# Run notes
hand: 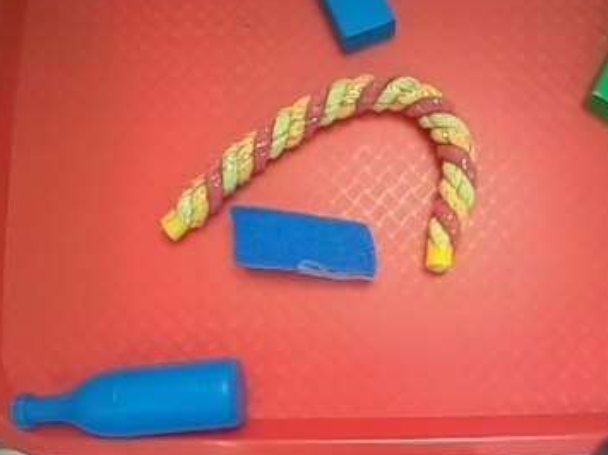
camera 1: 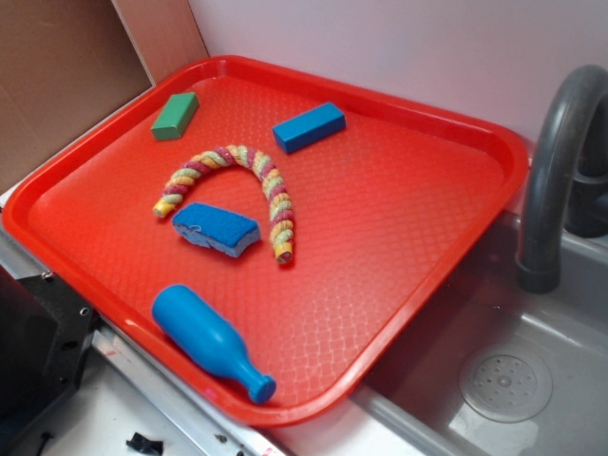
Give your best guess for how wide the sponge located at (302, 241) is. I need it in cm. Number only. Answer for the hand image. 2.8
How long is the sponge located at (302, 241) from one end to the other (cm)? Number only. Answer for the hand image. 6.7
